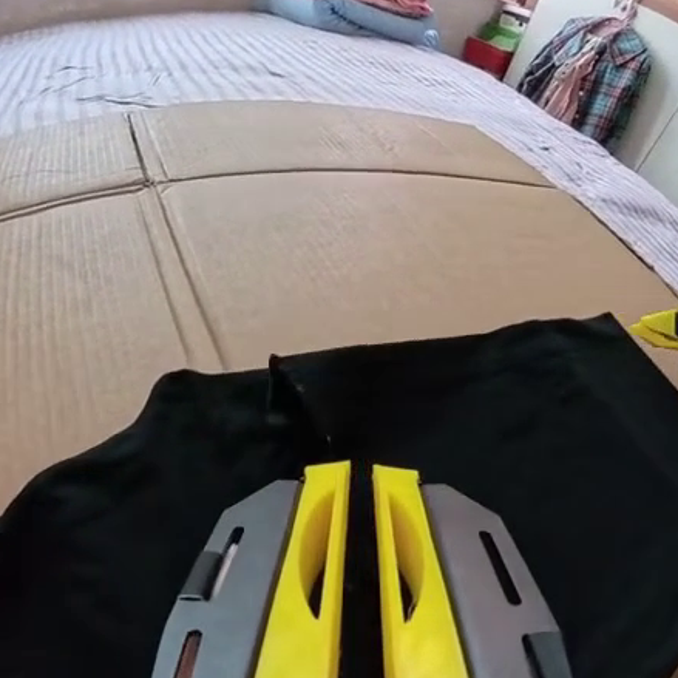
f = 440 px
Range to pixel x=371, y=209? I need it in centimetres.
Approximately 57.2cm.
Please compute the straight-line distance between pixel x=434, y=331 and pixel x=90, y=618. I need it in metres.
Approximately 0.365m.
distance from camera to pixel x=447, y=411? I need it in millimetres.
Approximately 319mm.
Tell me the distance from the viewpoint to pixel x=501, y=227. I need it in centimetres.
Approximately 63.7cm.
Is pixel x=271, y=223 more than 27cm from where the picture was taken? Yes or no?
Yes.
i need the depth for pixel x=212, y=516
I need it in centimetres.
Approximately 23.0cm.
